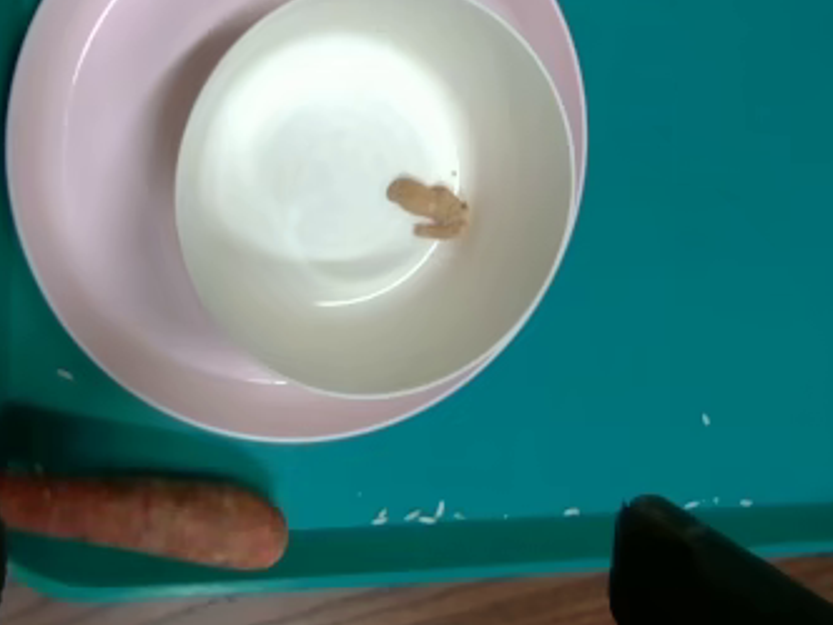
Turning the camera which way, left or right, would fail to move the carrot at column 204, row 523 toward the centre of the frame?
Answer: Right.
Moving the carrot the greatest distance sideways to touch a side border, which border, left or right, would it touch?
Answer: Right.
